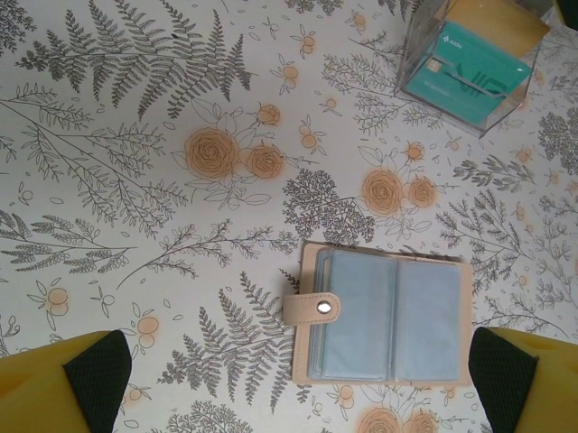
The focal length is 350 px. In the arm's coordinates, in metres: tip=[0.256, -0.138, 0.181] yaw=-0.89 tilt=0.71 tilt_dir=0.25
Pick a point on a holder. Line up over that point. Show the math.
Holder: pixel (388, 311)
Where the gripper would land: (217, 307)
Gap right in the image: about 0.133 m
Gap up in the image: about -0.007 m
Image right, in the arm's axes = (cos(yaw), sin(yaw)) = (cos(-0.89), sin(-0.89)) = (0.629, -0.777)
Image up, in the arm's axes = (-sin(yaw), cos(yaw)) = (0.777, 0.629)
Move = gap right * image right + gap up * image up = 0.133 * (0.629, -0.777) + (-0.007) * (0.777, 0.629) = (0.078, -0.108) m
Target = tip + move = (0.256, -0.138) + (0.078, -0.108) = (0.334, -0.246) m
Length of the move = sqrt(0.078^2 + (-0.108)^2) = 0.133 m
Lined up to begin with (within 0.02 m)? 0.133 >= 0.02, so no
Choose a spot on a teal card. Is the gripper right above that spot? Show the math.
Teal card: pixel (465, 76)
Where the gripper would land: (217, 307)
Gap right in the image: about 0.208 m
Gap up in the image: about 0.195 m
Image right, in the arm's axes = (cos(yaw), sin(yaw)) = (cos(-0.89), sin(-0.89)) = (0.629, -0.777)
Image up, in the arm's axes = (-sin(yaw), cos(yaw)) = (0.777, 0.629)
Move = gap right * image right + gap up * image up = 0.208 * (0.629, -0.777) + 0.195 * (0.777, 0.629) = (0.282, -0.039) m
Target = tip + move = (0.256, -0.138) + (0.282, -0.039) = (0.538, -0.177) m
Length of the move = sqrt(0.282^2 + (-0.039)^2) = 0.285 m
Lined up (within 0.02 m)? 0.285 >= 0.02, so no
